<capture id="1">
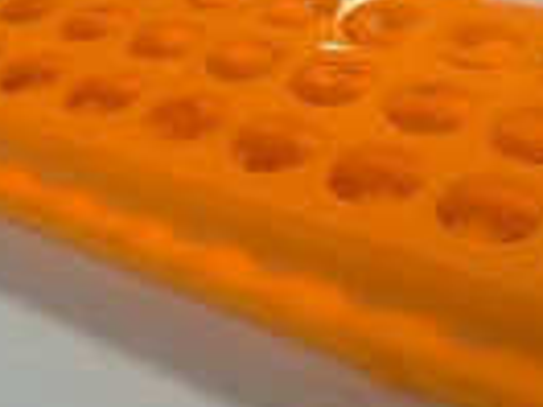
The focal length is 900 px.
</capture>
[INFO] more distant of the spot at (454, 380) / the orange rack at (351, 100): orange rack at (351, 100)
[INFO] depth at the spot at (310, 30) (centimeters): 20.6
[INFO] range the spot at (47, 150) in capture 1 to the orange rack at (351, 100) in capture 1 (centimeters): 6.6
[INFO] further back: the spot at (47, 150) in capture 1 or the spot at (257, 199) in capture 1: spot at (47, 150) in capture 1
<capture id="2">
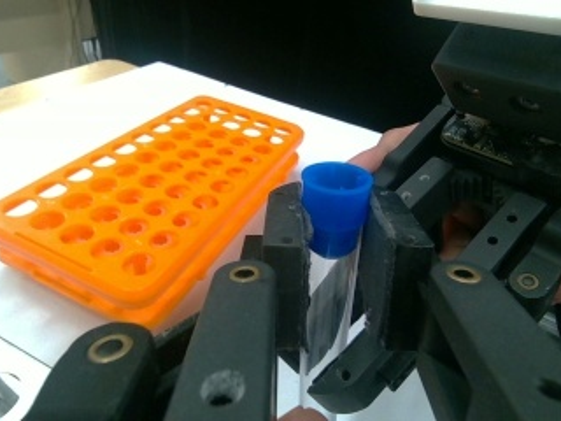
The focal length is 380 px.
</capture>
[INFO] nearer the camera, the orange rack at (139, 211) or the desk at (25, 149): orange rack
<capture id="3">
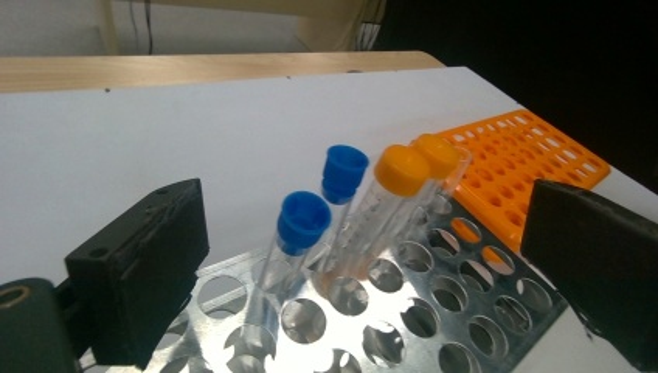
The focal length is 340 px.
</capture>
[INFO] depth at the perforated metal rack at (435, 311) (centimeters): 15.3
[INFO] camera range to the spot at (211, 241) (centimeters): 23.3
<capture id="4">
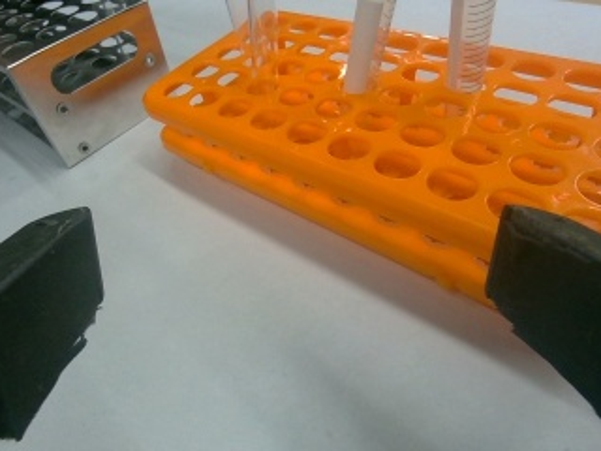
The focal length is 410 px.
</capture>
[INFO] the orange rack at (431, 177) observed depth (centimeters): 16.2
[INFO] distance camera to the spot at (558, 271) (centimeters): 7.3
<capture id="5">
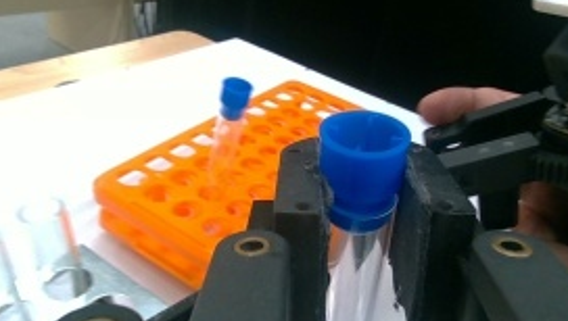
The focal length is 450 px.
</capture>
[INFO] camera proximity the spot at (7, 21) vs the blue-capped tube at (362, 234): blue-capped tube at (362, 234)
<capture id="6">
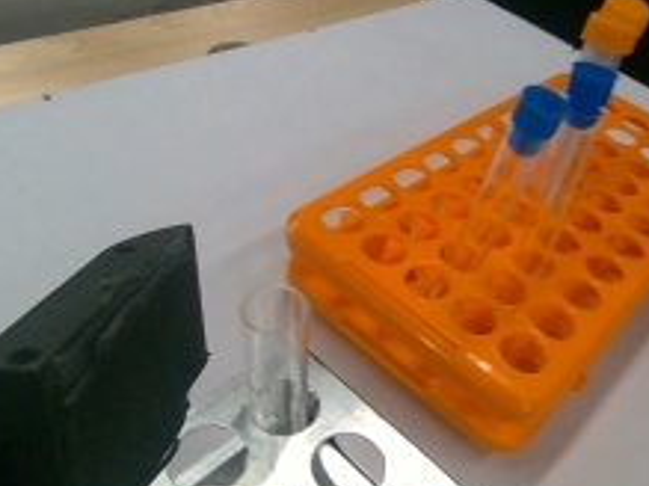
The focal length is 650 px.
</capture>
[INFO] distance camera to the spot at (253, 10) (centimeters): 55.6
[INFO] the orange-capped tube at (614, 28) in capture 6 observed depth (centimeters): 24.4
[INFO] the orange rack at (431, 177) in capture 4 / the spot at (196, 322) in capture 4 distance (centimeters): 11.8
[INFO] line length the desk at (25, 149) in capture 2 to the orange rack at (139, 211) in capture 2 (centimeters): 20.4
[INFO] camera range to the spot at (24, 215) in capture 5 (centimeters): 16.1
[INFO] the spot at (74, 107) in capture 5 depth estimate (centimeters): 43.8
